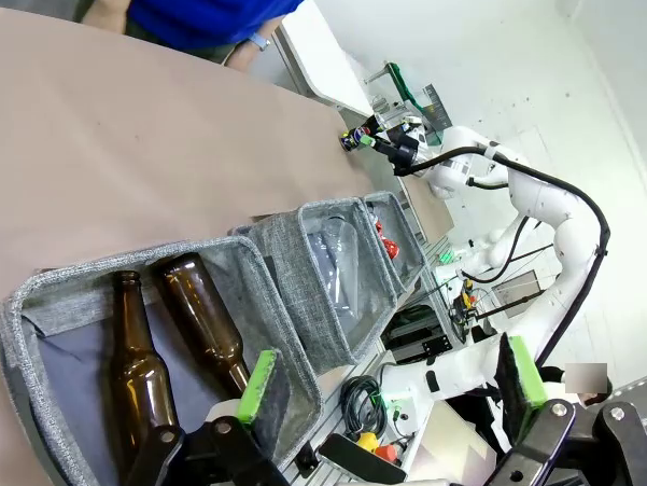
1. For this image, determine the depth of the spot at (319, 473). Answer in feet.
Depth: 2.1 feet.
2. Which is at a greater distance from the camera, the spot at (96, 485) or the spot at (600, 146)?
The spot at (600, 146) is farther.
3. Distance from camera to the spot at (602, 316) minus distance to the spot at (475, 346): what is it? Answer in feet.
About 6.4 feet further away.
